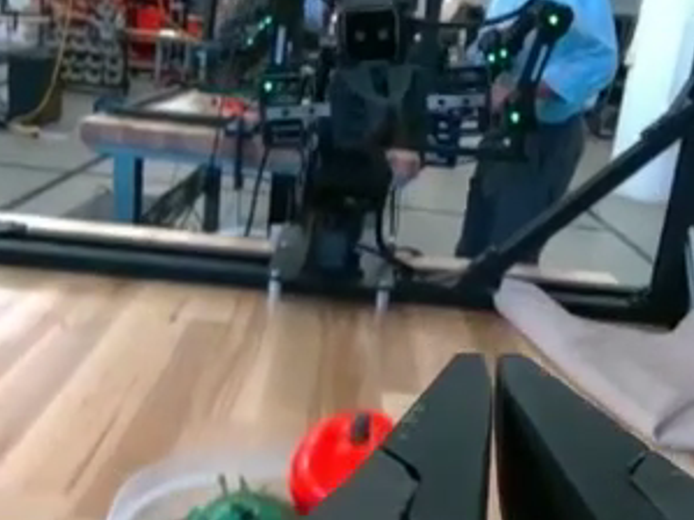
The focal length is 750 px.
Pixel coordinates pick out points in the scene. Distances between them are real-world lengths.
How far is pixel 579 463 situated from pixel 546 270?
2.796ft

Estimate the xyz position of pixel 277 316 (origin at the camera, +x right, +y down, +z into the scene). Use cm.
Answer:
(-6.2, 5.3, 71.1)

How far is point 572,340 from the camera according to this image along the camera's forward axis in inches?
26.46

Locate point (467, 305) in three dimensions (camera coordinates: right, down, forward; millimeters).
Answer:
(128, 47, 779)

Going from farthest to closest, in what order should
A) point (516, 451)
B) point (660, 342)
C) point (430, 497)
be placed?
point (660, 342), point (516, 451), point (430, 497)

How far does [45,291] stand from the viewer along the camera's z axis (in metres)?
0.717

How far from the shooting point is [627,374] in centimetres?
61.4

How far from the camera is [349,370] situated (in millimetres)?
612

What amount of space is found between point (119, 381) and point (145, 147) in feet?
4.413

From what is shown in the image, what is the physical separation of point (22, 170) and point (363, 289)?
419.2 cm

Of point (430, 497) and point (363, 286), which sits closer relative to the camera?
point (430, 497)

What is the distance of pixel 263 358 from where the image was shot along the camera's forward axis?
61.8 centimetres

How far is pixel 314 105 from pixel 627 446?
1.947 feet

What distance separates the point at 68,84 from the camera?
4.949 m

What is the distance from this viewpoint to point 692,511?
60 millimetres

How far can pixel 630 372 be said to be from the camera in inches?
24.44

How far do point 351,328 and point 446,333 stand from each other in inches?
3.60

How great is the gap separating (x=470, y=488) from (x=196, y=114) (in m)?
2.048

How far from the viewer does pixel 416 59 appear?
0.592 meters

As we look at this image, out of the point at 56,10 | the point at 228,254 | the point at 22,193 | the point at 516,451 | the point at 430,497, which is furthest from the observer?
the point at 56,10

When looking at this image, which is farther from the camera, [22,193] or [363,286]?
[22,193]

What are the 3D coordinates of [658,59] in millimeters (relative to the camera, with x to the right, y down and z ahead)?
(1643, -1061, 3799)

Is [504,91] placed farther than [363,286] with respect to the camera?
No
